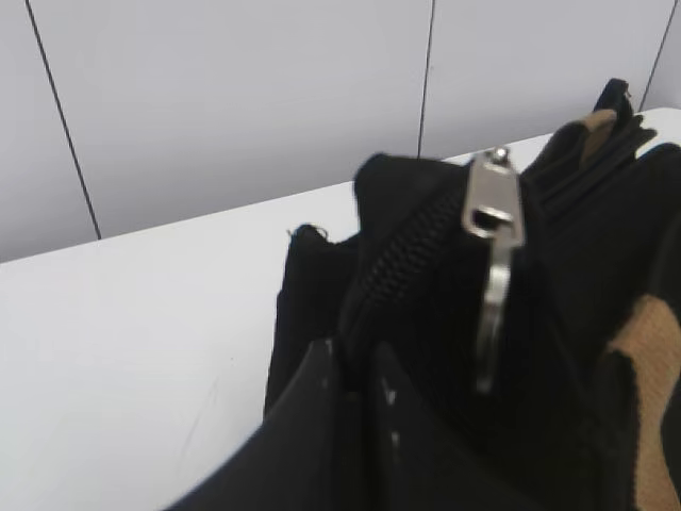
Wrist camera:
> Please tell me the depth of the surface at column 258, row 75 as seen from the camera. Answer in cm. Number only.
52.8
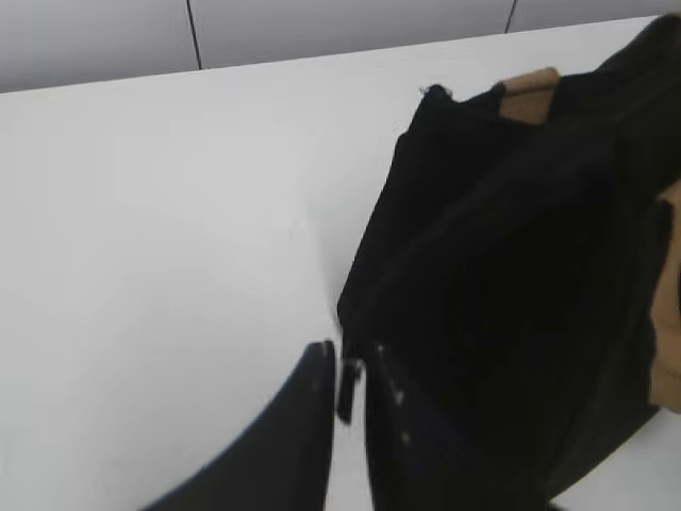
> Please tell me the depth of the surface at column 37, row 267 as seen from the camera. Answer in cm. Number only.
37.3
